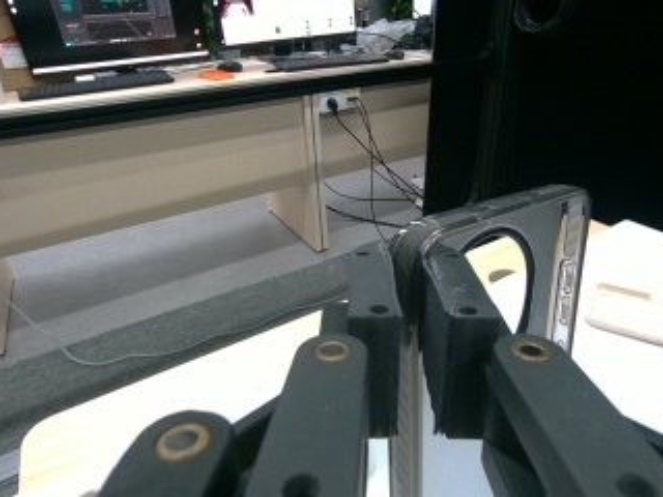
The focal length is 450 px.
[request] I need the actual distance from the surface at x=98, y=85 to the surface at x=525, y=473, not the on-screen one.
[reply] 1.72m.
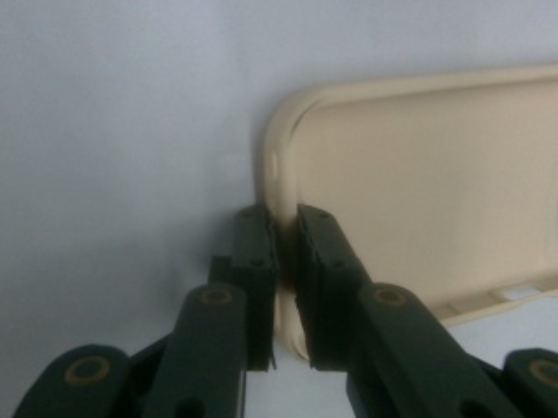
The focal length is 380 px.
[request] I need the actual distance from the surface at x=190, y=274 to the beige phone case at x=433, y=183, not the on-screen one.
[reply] 0.07m.
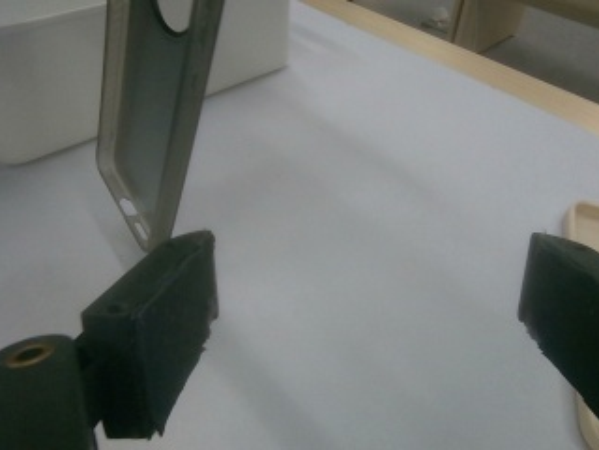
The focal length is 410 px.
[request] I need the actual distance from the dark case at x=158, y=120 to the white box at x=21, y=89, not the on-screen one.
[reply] 0.16m.
